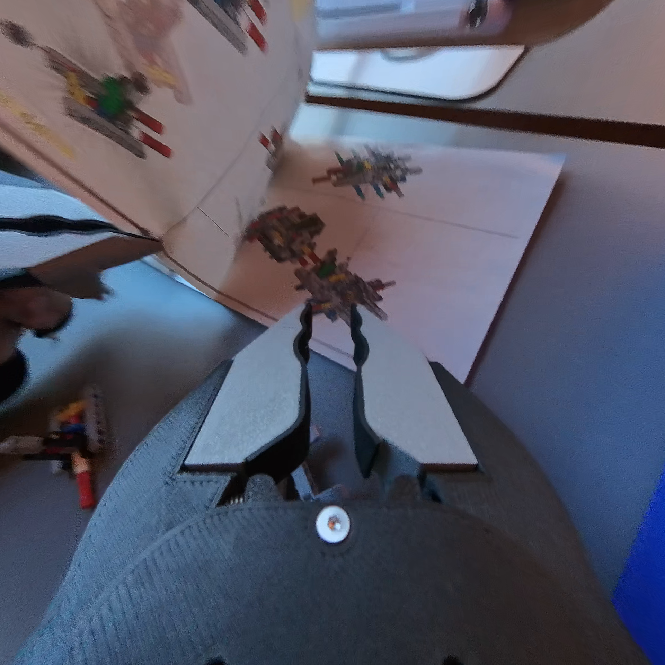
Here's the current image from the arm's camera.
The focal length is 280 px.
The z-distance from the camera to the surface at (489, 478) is 0.061 m.
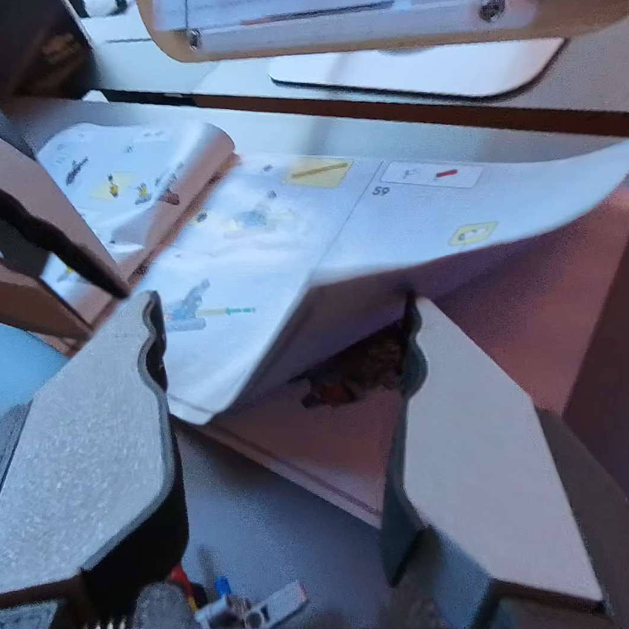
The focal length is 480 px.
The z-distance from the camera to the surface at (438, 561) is 0.066 m.
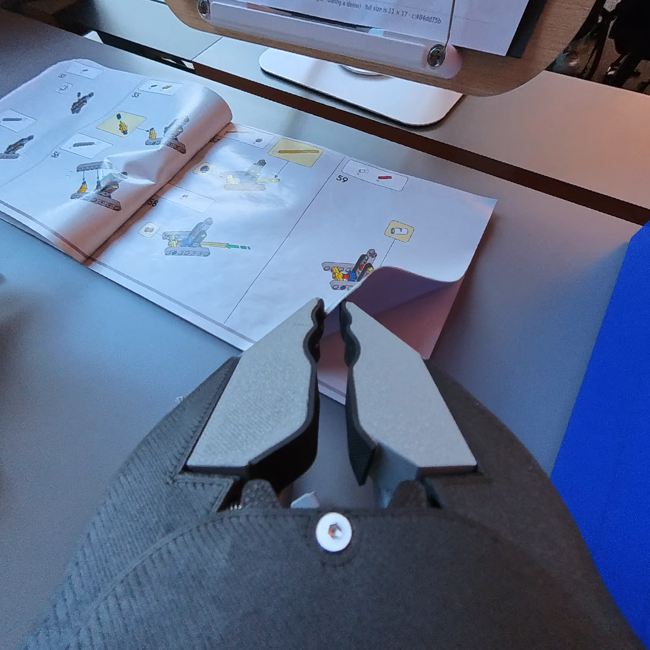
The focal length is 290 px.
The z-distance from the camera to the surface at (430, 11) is 0.196 m.
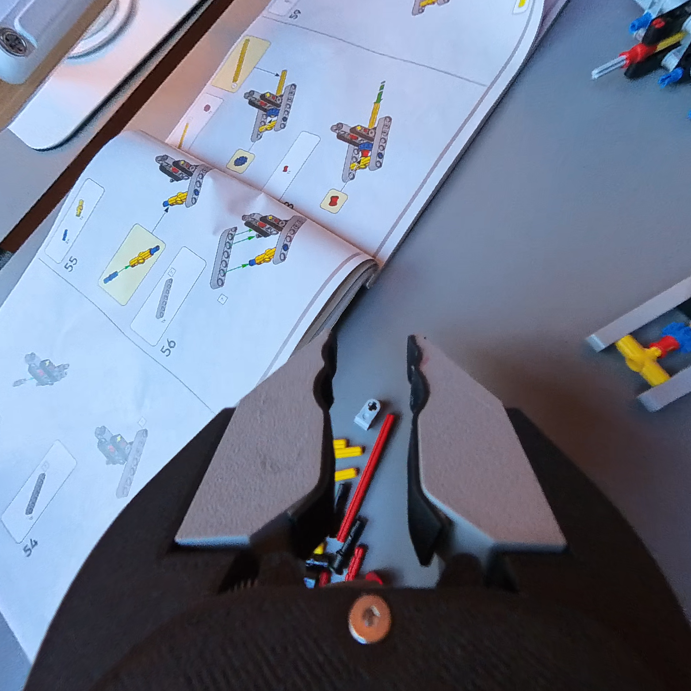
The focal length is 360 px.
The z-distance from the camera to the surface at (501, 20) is 0.227 m.
